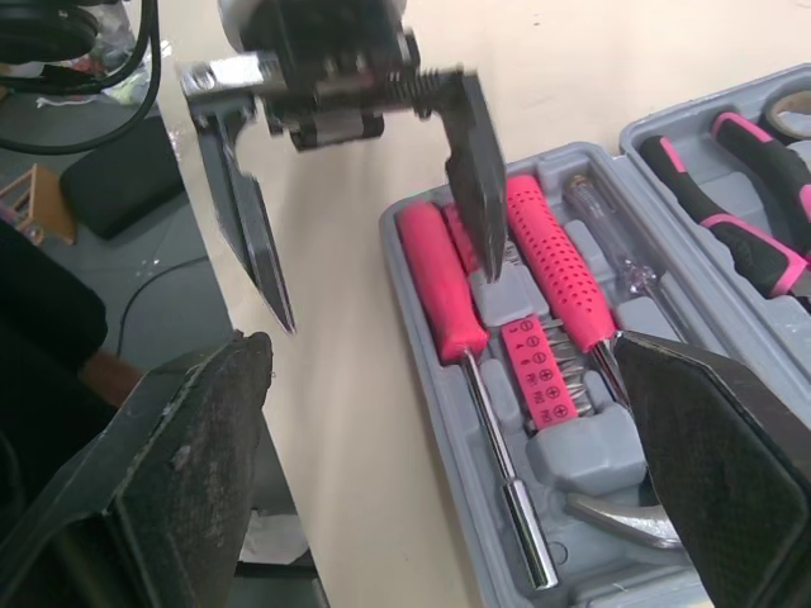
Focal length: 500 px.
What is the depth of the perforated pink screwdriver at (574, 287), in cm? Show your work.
Actual span ~ 2.1 cm
Edges: (549, 301), (593, 278)
Span in the image = sqrt((593 - 549)**2 + (301 - 278)**2) = 50 px
Depth = focal length * actual span / span in the image = 500 * 2.1 / 50 = 21.0 cm
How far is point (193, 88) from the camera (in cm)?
15.5
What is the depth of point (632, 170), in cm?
24.1
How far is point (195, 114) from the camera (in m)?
0.158
